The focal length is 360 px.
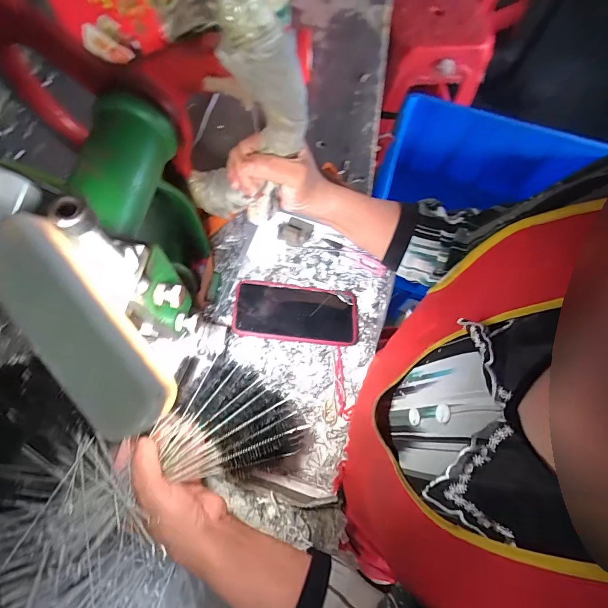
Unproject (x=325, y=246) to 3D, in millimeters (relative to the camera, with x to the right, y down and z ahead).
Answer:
(31, -84, 533)

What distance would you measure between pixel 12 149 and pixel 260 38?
0.545 metres

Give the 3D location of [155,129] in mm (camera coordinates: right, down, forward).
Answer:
(-118, -137, 287)

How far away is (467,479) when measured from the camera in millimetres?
199

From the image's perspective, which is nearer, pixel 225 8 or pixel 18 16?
pixel 225 8

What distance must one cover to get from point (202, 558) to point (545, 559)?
23.0 centimetres

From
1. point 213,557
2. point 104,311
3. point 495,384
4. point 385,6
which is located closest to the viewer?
point 104,311

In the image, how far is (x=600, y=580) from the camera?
149mm

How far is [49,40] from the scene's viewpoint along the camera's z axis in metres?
0.276

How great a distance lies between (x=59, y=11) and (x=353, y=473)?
740mm

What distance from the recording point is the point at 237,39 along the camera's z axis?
24.1 cm

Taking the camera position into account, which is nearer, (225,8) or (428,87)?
(225,8)

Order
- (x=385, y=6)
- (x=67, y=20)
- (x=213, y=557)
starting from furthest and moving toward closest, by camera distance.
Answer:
(x=385, y=6) → (x=67, y=20) → (x=213, y=557)

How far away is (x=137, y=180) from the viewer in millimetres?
269

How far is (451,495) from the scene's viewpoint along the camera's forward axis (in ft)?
0.662

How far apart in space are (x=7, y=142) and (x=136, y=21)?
27.4 centimetres

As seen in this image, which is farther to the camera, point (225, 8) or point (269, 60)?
point (269, 60)

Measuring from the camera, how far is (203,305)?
43.1 cm

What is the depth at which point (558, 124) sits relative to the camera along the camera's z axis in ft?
5.373

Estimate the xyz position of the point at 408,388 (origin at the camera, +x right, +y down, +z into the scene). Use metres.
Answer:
(0.087, 0.071, 0.301)

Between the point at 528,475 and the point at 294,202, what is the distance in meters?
0.300

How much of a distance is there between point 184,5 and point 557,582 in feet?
1.247

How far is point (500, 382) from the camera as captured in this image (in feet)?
0.670
